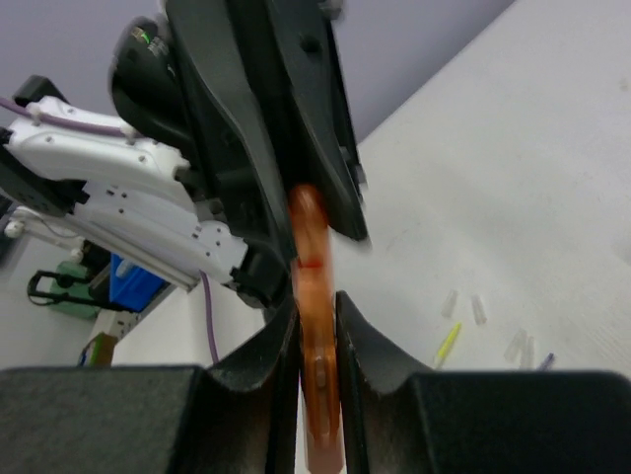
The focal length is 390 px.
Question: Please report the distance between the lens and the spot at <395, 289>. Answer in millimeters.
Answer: about 516 mm

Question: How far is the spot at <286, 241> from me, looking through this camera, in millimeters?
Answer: about 112 mm

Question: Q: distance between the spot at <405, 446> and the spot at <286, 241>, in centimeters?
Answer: about 7.5 cm

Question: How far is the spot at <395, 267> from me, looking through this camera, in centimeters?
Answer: about 53.5 cm

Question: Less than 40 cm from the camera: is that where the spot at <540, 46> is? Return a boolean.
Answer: false

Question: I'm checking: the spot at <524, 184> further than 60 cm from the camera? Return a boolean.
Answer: false

